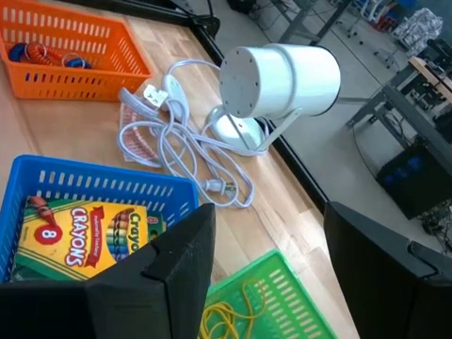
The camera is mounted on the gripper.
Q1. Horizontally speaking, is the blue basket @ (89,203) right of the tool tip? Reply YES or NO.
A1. NO.

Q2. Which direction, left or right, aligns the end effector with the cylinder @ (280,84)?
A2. Right.

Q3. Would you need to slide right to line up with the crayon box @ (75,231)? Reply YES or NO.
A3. NO.

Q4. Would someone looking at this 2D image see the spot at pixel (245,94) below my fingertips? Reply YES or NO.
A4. NO.

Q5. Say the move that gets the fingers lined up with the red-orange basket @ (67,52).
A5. 25.0 centimetres left, 5.8 centimetres up.

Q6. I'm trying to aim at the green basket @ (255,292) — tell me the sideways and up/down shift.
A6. 0.4 centimetres left, 18.9 centimetres down.

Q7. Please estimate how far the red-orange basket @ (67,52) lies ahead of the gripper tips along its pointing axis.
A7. 33.3 centimetres.

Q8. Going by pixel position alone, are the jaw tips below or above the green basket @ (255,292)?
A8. Above.

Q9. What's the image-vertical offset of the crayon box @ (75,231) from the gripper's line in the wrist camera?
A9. 7.8 centimetres down.

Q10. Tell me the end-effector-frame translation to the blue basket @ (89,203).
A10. 15.0 centimetres left, 6.7 centimetres down, 14.3 centimetres forward.

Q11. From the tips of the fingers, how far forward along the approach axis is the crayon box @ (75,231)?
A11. 11.7 centimetres.

